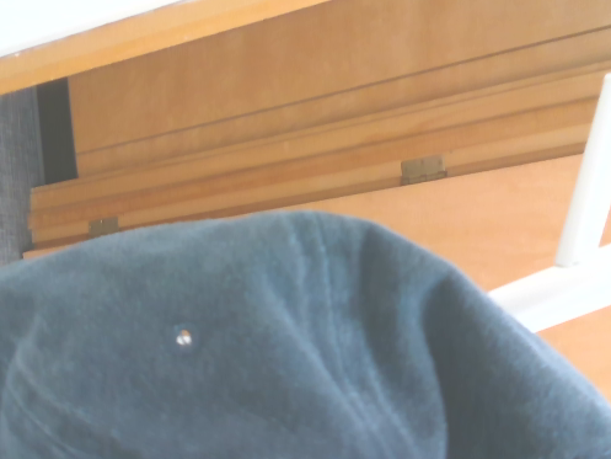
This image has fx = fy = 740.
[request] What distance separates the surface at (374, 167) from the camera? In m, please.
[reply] 1.53 m
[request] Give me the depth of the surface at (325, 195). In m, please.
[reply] 1.57 m
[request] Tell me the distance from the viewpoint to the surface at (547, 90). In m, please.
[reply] 1.42 m
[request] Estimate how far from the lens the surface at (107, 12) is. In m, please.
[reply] 0.64 m
